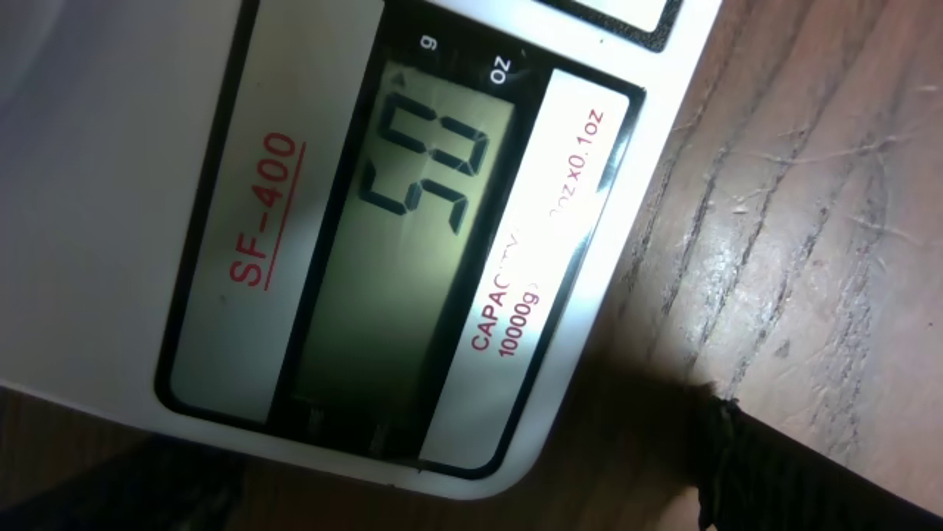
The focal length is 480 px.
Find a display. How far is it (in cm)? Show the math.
Location: (423, 170)
Edge pixels: (354, 409), (450, 83)
Size in the image = sqrt((450 - 354)**2 + (409 - 83)**2) = 340 px
True size ~ 5.3 cm
Distance = focal length * true size / size in the image = 480 * 5.3 / 340 = 7.5 cm
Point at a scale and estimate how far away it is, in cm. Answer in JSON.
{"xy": [326, 183], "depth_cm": 7.0}
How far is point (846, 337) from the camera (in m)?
0.093
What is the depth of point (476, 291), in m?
0.076
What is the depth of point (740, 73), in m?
0.084
